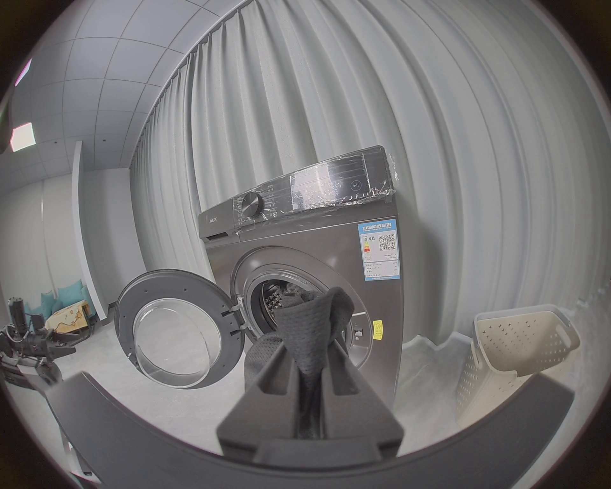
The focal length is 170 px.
Compute the depth of the spot at column 385, row 276 in camera coordinates. Answer in a sentence. The spot at column 385, row 276 sits about 11.5 inches away.
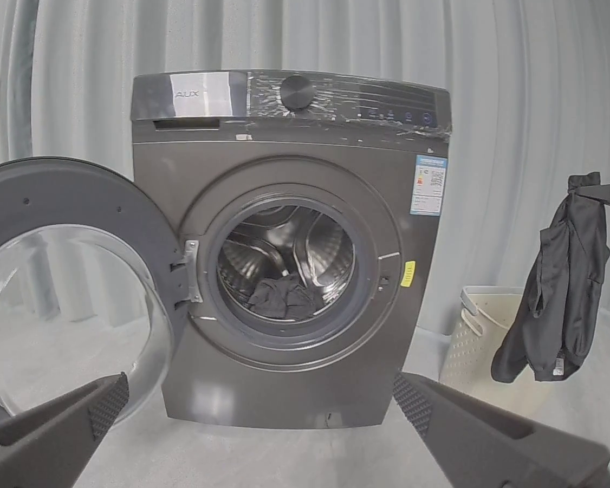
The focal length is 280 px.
Compute the depth of the machine near column 292, row 242 in camera coordinates. Answer in a sentence. The machine near column 292, row 242 sits about 32.8 inches away.
